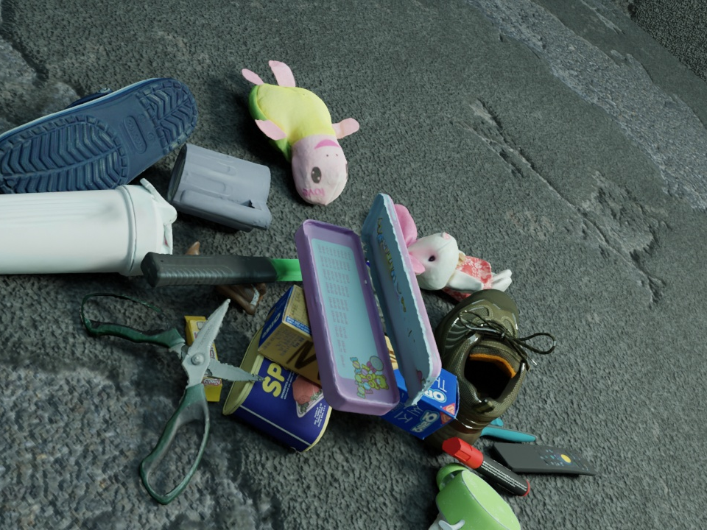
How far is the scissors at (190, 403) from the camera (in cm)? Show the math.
Edge pixels: (91, 293), (169, 503)
Real size parallel to the image plane ≈ 21.3 cm
Apparent size = √((169 - 91)² + (503 - 293)²) = 224 px
Focal length ≈ 680 px
Distance from the camera = focal length · real size / apparent size = 680 · 21.3 / 224 = 64.7 cm
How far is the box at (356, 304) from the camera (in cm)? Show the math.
Edge pixels: (322, 221), (380, 416)
Real size parallel to the image plane ≈ 19.2 cm
Apparent size = √((380 - 322)² + (416 - 221)²) = 203 px
Distance from the camera = focal length · real size / apparent size = 680 · 19.2 / 203 = 64.3 cm
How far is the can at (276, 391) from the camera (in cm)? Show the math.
Edge pixels: (240, 364), (331, 412)
Real size parallel to the image plane ≈ 10.6 cm
Apparent size = √((331 - 240)² + (412 - 364)²) = 103 px
Distance from the camera = focal length · real size / apparent size = 680 · 10.6 / 103 = 70.0 cm
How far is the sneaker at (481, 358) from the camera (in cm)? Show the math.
Edge pixels: (518, 319), (425, 440)
Real size parallel to the image plane ≈ 17.6 cm
Apparent size = √((518 - 425)² + (440 - 319)²) = 153 px
Distance from the camera = focal length · real size / apparent size = 680 · 17.6 / 153 = 78.2 cm
